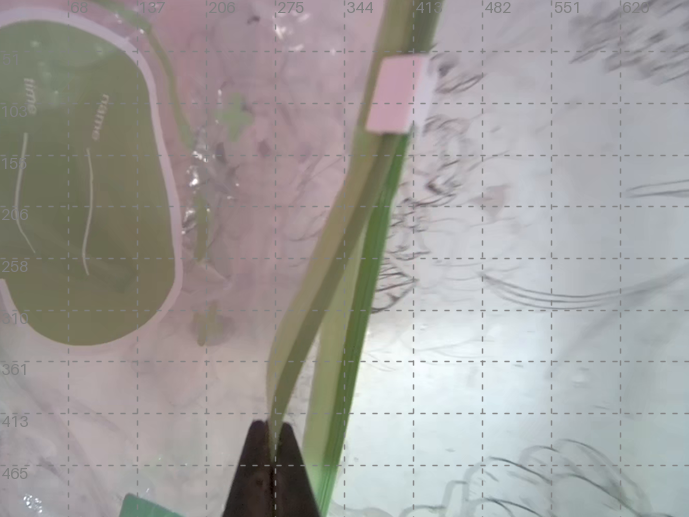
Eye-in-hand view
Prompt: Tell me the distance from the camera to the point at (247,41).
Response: Depth: 137mm.

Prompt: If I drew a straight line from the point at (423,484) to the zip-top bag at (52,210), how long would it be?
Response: roughly 212mm

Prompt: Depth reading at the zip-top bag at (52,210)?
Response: 141mm, roughly.

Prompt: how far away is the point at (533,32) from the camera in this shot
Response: 143mm.

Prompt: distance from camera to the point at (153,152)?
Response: Depth: 140mm.

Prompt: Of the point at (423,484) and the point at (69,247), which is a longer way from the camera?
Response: The point at (423,484), it's more distant.

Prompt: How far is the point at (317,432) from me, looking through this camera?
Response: It's roughly 165mm from the lens.

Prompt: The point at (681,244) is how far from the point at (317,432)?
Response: approx 159mm

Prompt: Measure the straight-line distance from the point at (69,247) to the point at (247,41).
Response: About 123mm, straight-line.

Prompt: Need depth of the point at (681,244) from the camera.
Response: About 158mm from the camera.

